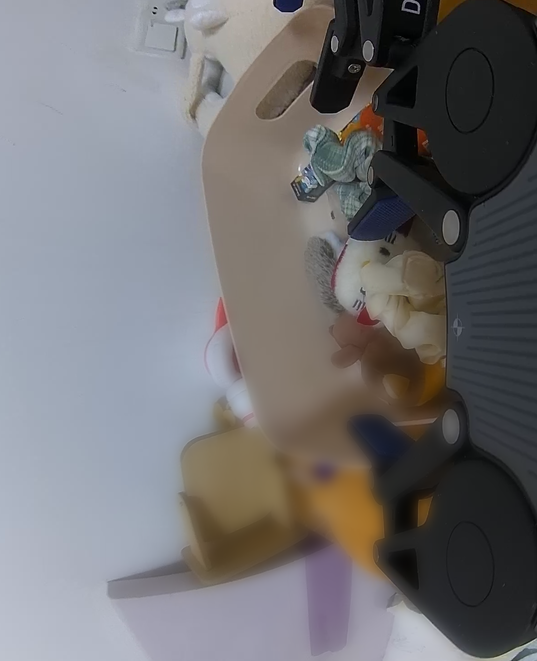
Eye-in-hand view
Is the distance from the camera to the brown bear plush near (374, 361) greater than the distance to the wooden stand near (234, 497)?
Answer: nope
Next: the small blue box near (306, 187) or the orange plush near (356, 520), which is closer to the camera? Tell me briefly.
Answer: Pretty sure it's the orange plush.
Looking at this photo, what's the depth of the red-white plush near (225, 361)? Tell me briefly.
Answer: Depth: 40.8 cm.
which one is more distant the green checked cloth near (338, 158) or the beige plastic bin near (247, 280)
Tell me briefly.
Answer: The farther one is the beige plastic bin.
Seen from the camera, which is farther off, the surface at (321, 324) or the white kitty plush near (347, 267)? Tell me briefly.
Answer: I think the surface at (321, 324).
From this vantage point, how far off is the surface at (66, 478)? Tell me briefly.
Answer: About 33.3 cm from the camera.
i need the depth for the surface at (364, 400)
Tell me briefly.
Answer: Roughly 27.9 cm.
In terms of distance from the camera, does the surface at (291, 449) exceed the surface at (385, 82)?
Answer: yep
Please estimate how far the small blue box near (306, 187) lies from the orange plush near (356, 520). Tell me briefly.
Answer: About 29.2 cm apart.
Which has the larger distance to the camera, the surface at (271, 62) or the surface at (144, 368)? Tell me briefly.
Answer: The surface at (144, 368), by depth.
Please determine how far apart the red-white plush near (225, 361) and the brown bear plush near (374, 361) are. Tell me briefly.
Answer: Somewhere around 22.9 cm.
